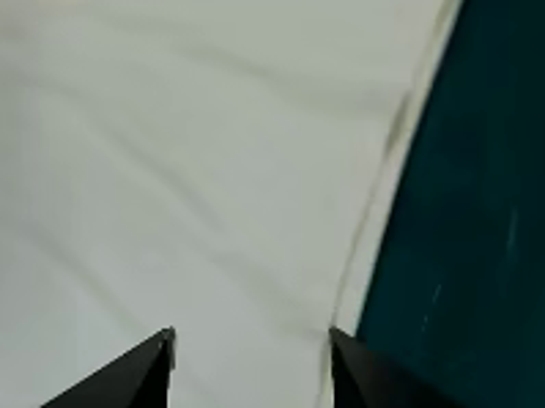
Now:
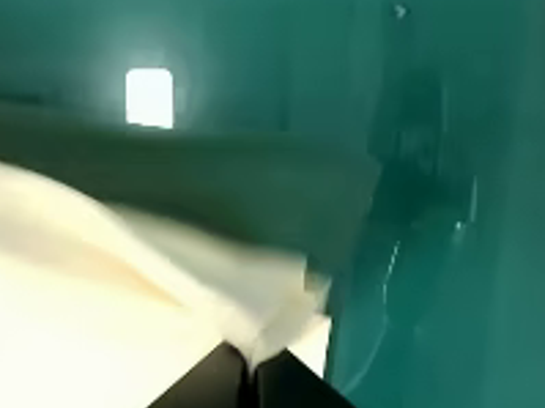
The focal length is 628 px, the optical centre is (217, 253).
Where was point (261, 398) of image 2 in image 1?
on the gripper
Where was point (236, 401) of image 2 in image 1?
on the gripper
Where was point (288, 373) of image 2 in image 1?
on the gripper
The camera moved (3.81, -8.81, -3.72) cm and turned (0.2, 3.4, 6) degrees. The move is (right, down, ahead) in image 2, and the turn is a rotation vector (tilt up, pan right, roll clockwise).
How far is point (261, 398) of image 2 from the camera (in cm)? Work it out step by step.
Match in image 1: it moves with the camera, so can't triangulate
Estimated depth: about 12.6 cm
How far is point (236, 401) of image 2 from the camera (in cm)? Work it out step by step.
Match in image 1: it moves with the camera, so can't triangulate
Estimated depth: about 12.2 cm
